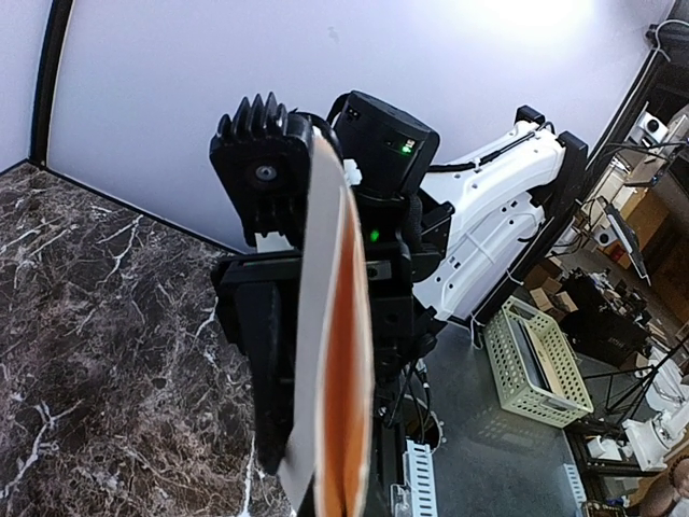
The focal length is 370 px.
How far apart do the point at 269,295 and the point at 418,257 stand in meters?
0.149

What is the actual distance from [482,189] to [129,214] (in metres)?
0.556

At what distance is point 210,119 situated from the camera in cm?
57.1

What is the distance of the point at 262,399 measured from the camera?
0.424ft

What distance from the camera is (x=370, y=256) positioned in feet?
0.586

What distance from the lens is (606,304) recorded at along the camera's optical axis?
2.719 meters

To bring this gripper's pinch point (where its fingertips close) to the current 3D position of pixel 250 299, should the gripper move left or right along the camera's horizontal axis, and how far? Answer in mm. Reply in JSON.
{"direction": "left", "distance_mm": 40}

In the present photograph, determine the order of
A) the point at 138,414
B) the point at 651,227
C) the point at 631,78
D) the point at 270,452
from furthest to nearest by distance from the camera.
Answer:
1. the point at 651,227
2. the point at 631,78
3. the point at 138,414
4. the point at 270,452

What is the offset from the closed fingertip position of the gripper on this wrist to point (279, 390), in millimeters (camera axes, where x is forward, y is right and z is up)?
(37, -23, 6)

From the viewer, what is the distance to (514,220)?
1.349 ft

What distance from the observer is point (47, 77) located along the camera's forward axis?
0.502 metres

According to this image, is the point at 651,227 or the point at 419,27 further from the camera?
the point at 651,227

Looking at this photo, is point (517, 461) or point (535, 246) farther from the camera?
point (535, 246)

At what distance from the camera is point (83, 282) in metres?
0.421

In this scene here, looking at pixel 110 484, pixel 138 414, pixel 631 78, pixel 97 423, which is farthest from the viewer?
pixel 631 78

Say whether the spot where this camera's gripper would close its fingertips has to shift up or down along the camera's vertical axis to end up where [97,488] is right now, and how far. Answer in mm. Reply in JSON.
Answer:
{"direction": "down", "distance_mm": 160}

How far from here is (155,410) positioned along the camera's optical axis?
0.346 metres

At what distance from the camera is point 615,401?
2408mm

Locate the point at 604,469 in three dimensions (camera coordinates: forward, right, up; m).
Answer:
(0.534, 0.554, -0.430)

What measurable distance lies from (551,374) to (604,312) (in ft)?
9.213

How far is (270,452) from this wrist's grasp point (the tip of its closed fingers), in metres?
0.037

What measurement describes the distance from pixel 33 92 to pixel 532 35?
35.79 inches

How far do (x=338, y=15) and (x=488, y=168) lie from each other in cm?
34.8

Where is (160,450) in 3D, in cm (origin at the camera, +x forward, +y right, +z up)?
(31.5, -17.9, -19.5)

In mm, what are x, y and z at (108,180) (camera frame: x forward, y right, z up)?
(636, -457, 160)

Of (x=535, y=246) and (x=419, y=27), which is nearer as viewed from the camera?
(x=419, y=27)

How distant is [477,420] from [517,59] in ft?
1.955
